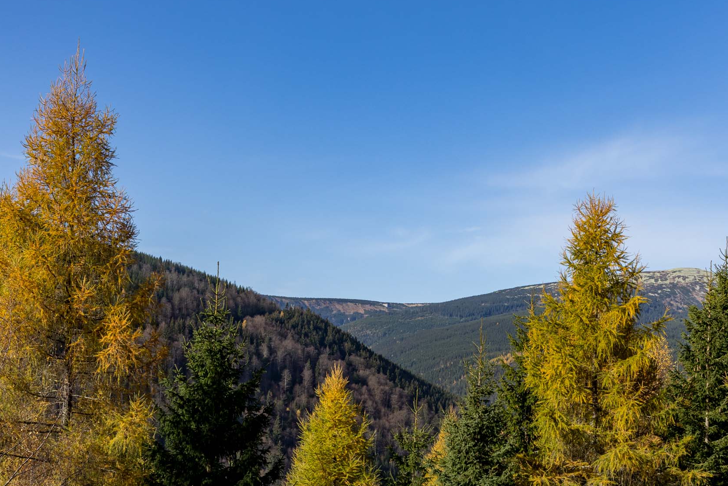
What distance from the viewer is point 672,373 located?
59.9 feet

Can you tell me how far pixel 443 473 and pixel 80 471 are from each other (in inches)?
395

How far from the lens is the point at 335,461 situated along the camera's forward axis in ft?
64.3

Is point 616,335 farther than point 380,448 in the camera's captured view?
No

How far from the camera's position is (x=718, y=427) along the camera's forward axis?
16399 millimetres

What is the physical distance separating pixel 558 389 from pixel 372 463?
34.2 feet

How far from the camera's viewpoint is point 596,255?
1466cm

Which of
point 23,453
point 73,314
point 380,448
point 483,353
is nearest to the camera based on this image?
point 23,453

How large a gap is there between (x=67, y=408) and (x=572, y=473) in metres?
11.8

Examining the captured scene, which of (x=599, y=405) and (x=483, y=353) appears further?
(x=483, y=353)

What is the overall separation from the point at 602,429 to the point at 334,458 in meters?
9.57

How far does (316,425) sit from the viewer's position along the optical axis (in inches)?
789

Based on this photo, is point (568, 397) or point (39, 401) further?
point (568, 397)

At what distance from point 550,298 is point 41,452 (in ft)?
39.2

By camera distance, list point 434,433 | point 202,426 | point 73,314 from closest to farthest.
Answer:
1. point 73,314
2. point 202,426
3. point 434,433

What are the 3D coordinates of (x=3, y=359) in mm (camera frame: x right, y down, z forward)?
(-6112, 1981, 8946)

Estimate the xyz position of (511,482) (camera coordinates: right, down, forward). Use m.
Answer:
(4.05, 6.68, 15.32)

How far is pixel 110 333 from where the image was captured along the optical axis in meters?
10.0

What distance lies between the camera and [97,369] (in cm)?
1023

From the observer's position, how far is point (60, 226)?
34.2 ft

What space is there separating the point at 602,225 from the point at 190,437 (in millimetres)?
11232

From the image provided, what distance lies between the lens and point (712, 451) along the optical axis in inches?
626

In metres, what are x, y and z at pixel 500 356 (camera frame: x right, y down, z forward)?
(4.06, 3.53, 17.22)
